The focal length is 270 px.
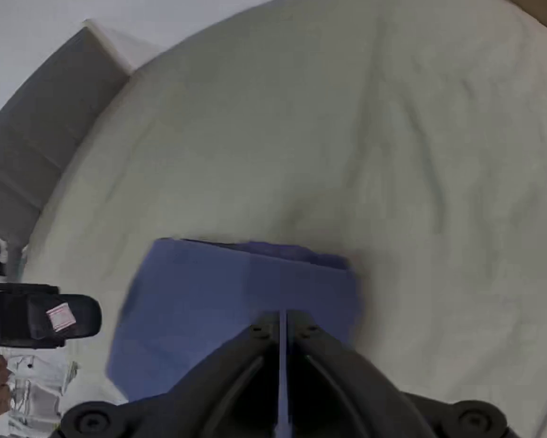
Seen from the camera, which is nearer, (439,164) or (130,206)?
(439,164)

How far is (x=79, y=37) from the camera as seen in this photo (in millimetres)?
807

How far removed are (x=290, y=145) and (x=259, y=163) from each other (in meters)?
0.047

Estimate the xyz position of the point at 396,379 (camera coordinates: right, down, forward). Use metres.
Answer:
(0.094, 0.126, 0.171)

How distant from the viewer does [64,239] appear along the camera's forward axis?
0.520 m

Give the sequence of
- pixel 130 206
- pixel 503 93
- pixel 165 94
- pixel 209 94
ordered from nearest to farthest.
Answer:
1. pixel 503 93
2. pixel 130 206
3. pixel 209 94
4. pixel 165 94

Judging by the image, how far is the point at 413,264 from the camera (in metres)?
0.209

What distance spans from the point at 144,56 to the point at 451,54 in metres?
1.298

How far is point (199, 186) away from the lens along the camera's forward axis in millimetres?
375

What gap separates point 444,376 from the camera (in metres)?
0.155

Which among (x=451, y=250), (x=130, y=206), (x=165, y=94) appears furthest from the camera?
(x=165, y=94)

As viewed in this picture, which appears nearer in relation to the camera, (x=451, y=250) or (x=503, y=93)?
(x=451, y=250)

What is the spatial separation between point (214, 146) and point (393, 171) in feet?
0.897

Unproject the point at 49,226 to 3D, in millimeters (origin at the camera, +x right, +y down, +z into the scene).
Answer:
(-667, 32, 620)

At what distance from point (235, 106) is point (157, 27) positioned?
3.022 feet

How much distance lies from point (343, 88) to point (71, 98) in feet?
3.537

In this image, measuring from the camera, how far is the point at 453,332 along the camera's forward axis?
0.169 m

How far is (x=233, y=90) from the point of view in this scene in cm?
48.5

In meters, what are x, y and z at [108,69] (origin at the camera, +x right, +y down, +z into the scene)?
(-0.777, -0.685, 0.973)

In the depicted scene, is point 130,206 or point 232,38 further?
point 232,38

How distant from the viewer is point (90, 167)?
0.654 meters

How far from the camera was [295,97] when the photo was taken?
15.24 inches

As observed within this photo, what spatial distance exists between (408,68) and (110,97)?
1199 millimetres
